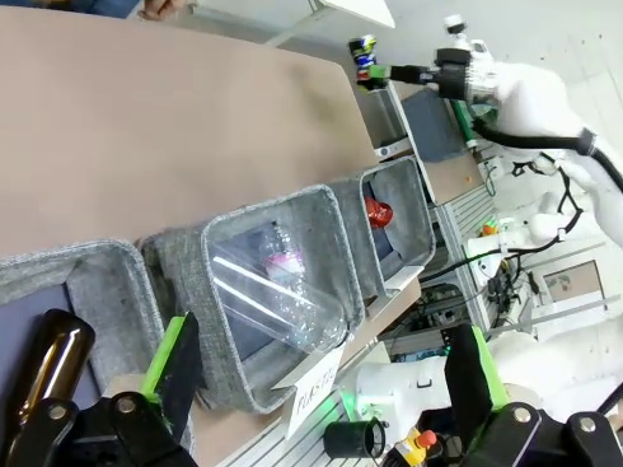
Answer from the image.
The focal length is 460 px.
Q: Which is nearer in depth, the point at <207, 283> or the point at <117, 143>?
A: The point at <207, 283>.
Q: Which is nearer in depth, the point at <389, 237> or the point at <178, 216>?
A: The point at <178, 216>.
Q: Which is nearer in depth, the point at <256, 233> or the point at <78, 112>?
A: The point at <78, 112>.
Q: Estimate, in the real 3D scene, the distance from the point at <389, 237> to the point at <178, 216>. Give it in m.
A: 0.596 m.
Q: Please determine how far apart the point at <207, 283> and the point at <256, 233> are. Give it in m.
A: 0.256 m.
